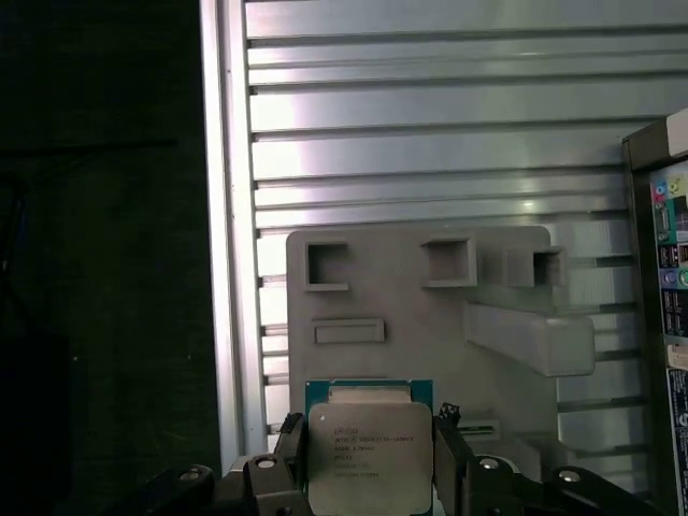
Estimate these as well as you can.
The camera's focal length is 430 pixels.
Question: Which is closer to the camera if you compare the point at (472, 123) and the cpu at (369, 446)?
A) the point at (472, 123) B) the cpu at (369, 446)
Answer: B

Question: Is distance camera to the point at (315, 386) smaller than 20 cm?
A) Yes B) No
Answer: A

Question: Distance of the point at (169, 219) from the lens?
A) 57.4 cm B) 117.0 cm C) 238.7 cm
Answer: B

